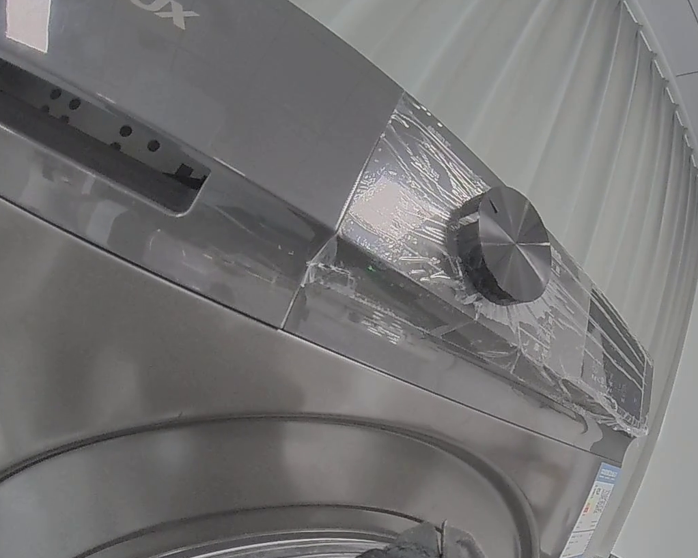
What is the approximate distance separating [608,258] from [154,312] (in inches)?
55.67

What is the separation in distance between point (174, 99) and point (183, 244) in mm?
48

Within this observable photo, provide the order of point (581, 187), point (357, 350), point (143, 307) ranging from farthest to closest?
point (581, 187) > point (357, 350) > point (143, 307)

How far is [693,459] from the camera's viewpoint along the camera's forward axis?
4.053 feet

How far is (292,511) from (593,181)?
132.7 cm

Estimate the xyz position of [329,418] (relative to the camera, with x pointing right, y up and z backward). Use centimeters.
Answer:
(-1.0, -5.7, -14.1)

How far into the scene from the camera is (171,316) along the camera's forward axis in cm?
11.7

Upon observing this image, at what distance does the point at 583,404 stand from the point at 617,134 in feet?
4.745

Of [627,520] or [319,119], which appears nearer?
[319,119]

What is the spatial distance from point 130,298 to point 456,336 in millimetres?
134

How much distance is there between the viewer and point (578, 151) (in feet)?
3.315

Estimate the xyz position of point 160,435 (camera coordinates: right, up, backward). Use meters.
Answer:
(-0.073, -0.055, -0.120)

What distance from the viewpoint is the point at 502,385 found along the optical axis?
0.574ft

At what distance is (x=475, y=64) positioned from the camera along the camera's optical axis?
32.66 inches

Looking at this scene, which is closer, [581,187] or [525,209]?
[525,209]

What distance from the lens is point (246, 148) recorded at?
0.393ft

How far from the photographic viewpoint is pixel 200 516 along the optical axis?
12.8 centimetres

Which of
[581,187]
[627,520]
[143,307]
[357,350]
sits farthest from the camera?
[627,520]

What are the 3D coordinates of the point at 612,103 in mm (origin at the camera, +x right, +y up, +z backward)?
(990, 758, -1110)

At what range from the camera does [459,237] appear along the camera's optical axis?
15.7 cm

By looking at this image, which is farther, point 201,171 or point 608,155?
point 608,155

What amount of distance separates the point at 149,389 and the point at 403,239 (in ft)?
0.360

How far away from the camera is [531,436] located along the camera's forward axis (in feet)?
0.621
